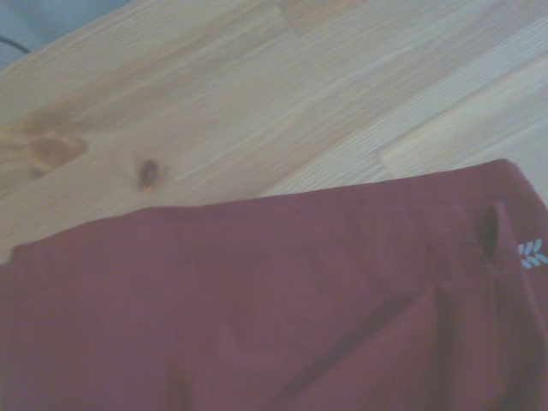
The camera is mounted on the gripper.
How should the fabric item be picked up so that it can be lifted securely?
Pinch a fold of fabric firmly.
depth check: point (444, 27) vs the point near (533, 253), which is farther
point (444, 27)
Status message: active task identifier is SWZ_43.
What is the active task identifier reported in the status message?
SWZ_43
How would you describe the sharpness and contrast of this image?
The image is somewhat blurry and hazy, with low contrast.
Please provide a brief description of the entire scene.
A dark red fabric garment lies on a light wooden surface with visible grain and knots. A small pale logo-like mark appears on the garment near the right edge. A bluish-grey area with a dark, thin curved line is visible in the upper left corner.
